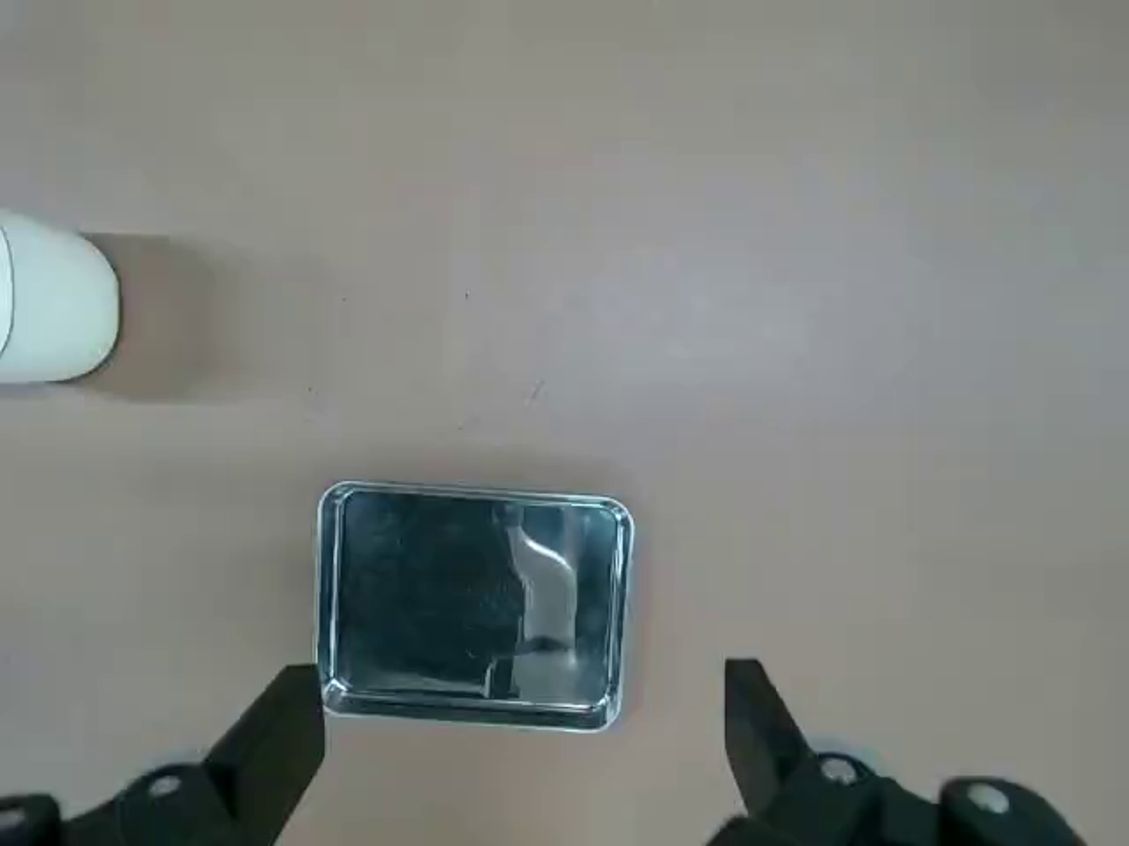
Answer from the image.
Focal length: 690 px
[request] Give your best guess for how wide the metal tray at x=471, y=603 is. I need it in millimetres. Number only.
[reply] 262
